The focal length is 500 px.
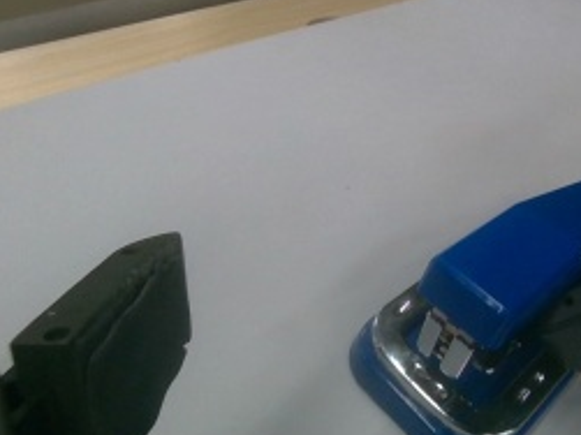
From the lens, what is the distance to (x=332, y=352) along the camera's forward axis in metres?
0.17

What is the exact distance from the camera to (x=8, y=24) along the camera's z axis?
127.5 centimetres

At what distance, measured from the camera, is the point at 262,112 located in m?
0.27

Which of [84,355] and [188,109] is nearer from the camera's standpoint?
[84,355]

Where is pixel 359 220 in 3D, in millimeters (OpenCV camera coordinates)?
(30, 2, 212)

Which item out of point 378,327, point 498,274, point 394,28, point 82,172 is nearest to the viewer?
point 498,274

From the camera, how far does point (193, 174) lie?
0.23 m

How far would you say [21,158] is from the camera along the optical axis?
0.751 ft

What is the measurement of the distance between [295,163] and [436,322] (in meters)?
0.13

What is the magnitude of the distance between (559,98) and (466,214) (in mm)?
142

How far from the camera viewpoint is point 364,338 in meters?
0.16

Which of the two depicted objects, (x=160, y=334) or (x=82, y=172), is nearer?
(x=160, y=334)

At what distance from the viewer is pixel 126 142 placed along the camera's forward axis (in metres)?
0.24

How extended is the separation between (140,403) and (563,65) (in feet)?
1.18

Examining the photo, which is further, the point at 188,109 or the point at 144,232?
the point at 188,109

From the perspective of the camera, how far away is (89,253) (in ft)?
0.63

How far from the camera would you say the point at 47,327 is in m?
0.07

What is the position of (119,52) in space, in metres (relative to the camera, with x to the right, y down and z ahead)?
(-0.113, -0.110, 0.347)

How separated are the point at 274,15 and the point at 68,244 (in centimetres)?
28.4

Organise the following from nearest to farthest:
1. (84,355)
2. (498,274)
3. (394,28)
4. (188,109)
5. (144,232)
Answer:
(84,355) → (498,274) → (144,232) → (188,109) → (394,28)

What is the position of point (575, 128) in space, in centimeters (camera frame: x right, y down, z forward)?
(16.5, -5.2, 27.7)

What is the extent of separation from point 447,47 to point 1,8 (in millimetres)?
1253

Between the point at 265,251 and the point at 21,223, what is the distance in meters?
0.09
